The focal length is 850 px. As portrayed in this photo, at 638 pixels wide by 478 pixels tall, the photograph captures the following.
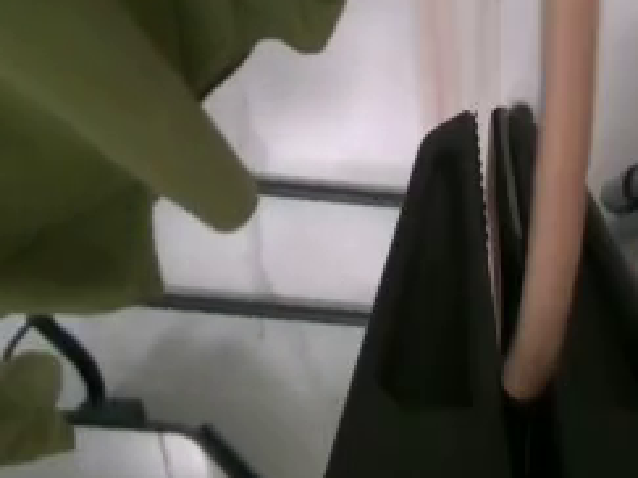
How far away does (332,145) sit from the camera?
106.5cm

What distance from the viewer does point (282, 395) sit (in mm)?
1040

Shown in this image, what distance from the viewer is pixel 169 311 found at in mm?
1039

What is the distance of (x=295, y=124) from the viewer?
1070mm

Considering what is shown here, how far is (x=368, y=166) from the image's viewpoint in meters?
1.061

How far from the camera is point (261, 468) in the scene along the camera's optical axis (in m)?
1.032

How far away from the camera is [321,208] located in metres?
1.053

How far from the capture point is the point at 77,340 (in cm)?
104.2

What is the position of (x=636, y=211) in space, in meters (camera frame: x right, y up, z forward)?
(0.197, 0.017, 0.508)

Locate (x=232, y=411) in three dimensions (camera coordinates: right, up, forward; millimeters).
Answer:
(-99, -201, 1040)

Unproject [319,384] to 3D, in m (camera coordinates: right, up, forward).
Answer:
(0.003, -0.172, 1.039)

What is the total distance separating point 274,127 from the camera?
1070 millimetres
